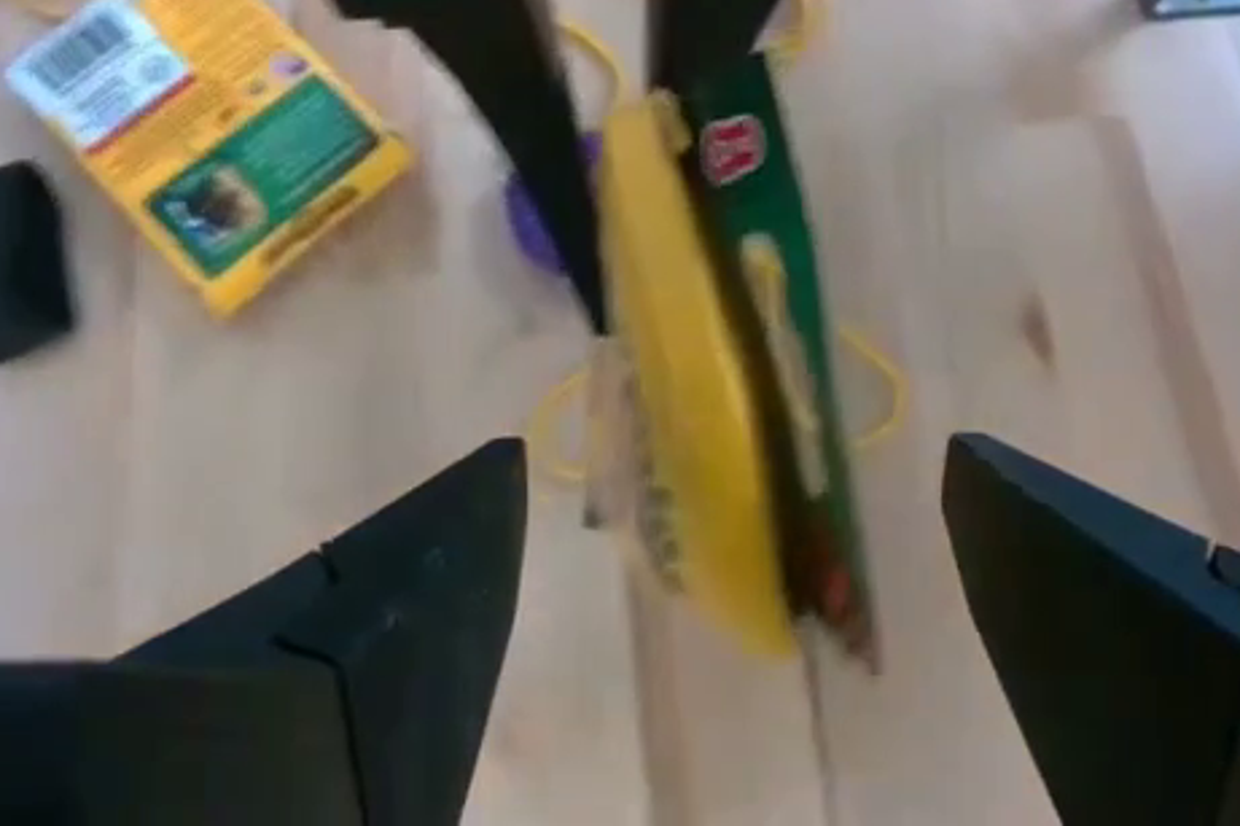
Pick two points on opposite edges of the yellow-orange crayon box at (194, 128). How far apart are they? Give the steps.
Physical span ≈ 7.1 cm
Edge pixels: (113, 201), (297, 36)
Span in the image = sqrt((297 - 113)^2 + (201 - 36)^2) = 247 px
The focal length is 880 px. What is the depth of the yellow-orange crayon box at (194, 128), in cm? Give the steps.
Distance = focal length * physical span / span in the image = 880 * 7.1 / 247 = 25.3 cm
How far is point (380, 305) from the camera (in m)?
0.252
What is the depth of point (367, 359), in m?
0.247
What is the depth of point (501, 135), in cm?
15.0
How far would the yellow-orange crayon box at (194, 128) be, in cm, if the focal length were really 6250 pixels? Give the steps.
Distance = focal length * physical span / span in the image = 6250 * 7.1 / 247 = 179.7 cm
